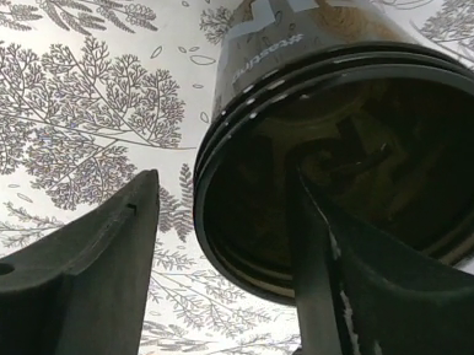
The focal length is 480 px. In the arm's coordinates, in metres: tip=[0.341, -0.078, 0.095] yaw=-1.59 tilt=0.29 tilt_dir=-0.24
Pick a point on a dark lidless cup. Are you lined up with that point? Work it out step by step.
Dark lidless cup: pixel (410, 118)
Where the gripper would land: (221, 180)
Gap right in the picture ≈ 0.069 m
Gap up in the picture ≈ 0.004 m
Picture right, in the arm's axes = (cos(yaw), sin(yaw)) = (cos(-1.59), sin(-1.59)) = (-0.019, -1.000)
Picture up, in the arm's axes = (-sin(yaw), cos(yaw)) = (1.000, -0.019)
Move = gap right · picture right + gap up · picture up = 0.069 · (-0.019, -1.000) + 0.004 · (1.000, -0.019) = (0.003, -0.069) m
New position = tip + move = (0.341, -0.078) + (0.003, -0.069) = (0.344, -0.147) m
Length of the move = √(0.003² + (-0.069)²) = 0.069 m
Lined up (within 0.02 m)? 0.069 ≥ 0.02, so no
